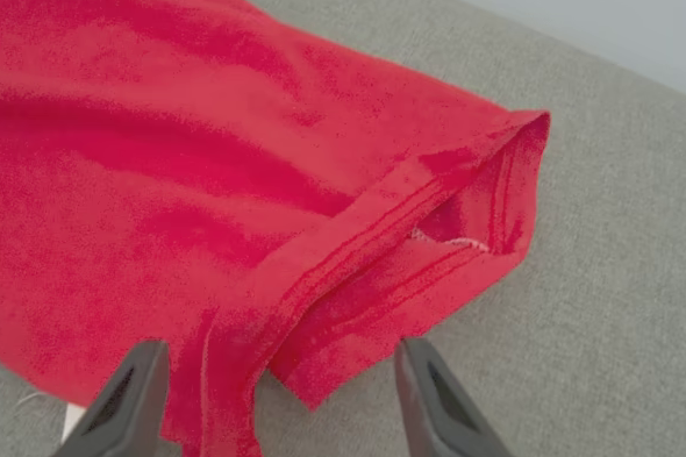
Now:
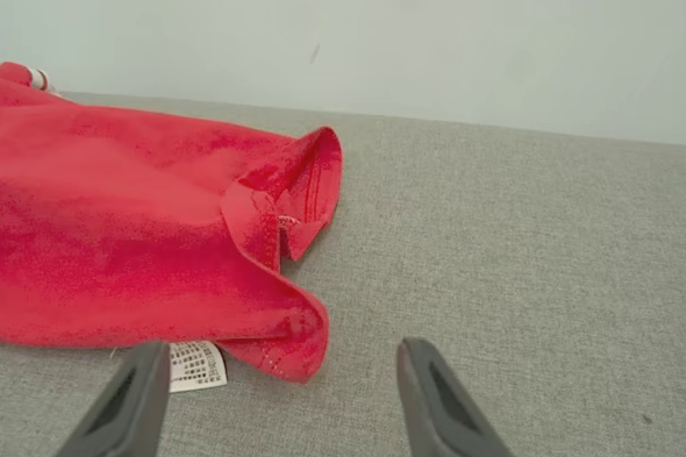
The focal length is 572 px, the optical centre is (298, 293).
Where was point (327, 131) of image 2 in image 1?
[544, 116]
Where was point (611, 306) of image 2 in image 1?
out of view
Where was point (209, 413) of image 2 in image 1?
out of view
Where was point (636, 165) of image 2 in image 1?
out of view
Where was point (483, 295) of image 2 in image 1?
[679, 429]
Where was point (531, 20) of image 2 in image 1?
out of view
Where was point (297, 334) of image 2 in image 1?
out of view
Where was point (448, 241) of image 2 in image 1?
[652, 327]
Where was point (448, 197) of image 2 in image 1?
[659, 247]
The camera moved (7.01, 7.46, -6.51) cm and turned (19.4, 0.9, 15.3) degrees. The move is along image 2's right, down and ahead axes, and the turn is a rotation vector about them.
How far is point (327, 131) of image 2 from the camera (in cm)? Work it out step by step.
In image 1: (544, 116)
Lens distortion: small
Corrected for the turn = (544, 116) rotated by (-19.4, -0.9, -15.3) degrees = (492, 260)
Shift in x = 492 - 327 = 165 px
Pixels from centre = 492 - 298 = 194 px
Depth = (focal length * move right - pixels from centre * move ahead) / shift = (572 * 7.01 - 194 * (-6.51)) / 165 = (4009.72 - (-1262.94)) / 165 = 5272.66 / 165 = 32.0 cm
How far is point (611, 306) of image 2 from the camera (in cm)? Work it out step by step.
In image 1: out of view, so can't triangulate
Depth by eye ~ 24.6 cm
